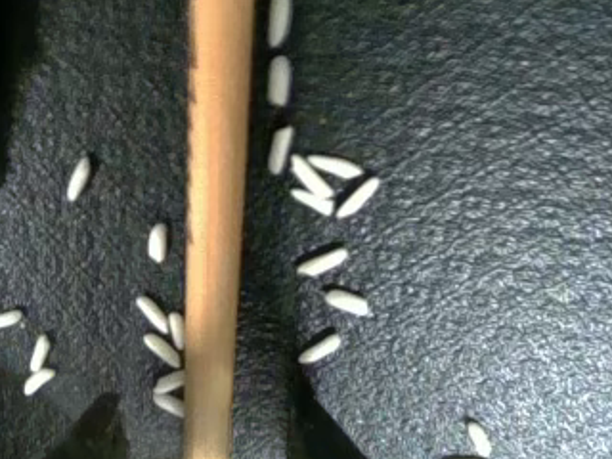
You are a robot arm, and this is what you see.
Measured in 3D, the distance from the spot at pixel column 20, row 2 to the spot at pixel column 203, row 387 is 2 inches.
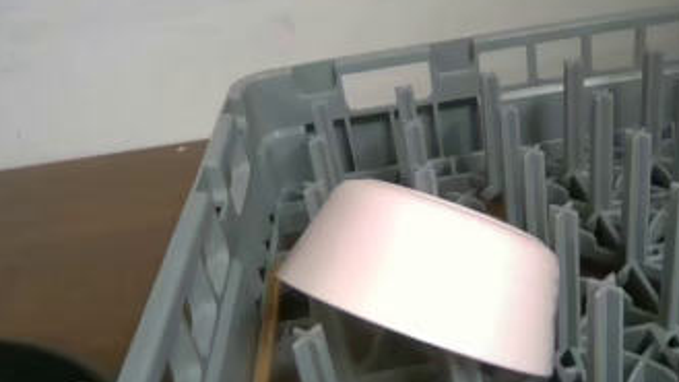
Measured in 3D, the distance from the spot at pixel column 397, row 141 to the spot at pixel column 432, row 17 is 6 inches.
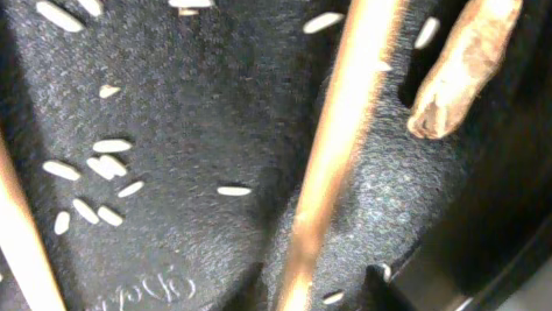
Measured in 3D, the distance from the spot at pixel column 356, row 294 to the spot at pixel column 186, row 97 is 3 inches.
